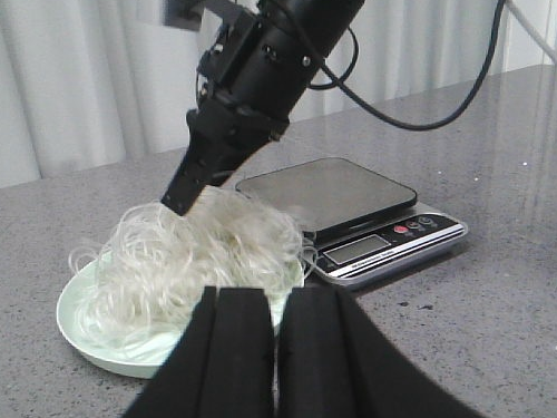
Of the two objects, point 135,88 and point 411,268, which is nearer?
point 411,268

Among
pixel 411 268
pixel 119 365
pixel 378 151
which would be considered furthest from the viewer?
pixel 378 151

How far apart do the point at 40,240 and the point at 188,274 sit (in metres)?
0.242

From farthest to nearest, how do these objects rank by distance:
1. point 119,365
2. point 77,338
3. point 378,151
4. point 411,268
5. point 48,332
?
point 378,151
point 411,268
point 48,332
point 77,338
point 119,365

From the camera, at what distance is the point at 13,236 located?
22.22 inches

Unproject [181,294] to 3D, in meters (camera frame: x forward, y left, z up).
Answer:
(0.381, 0.068, -0.060)

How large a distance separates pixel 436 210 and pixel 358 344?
432 mm

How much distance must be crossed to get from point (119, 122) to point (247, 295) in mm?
685

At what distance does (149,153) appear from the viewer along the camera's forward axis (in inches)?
31.64

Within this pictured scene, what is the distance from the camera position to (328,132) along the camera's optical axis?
2.716ft

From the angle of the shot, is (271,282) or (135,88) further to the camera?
(135,88)

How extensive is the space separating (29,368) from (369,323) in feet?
1.121

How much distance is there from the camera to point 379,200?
1.647 ft

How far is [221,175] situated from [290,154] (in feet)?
1.258

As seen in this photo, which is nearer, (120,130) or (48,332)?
(48,332)

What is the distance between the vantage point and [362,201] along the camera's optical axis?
1.647 ft

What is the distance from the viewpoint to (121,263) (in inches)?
15.69

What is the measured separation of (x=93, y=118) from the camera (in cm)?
72.0

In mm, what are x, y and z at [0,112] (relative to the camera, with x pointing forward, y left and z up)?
(665, 337, 118)

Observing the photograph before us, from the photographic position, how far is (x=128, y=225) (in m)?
0.422

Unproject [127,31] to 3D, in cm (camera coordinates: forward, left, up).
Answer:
(73.6, 20.4, 23.9)

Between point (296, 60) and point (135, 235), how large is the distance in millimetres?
181

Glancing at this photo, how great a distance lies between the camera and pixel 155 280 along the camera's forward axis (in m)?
0.385
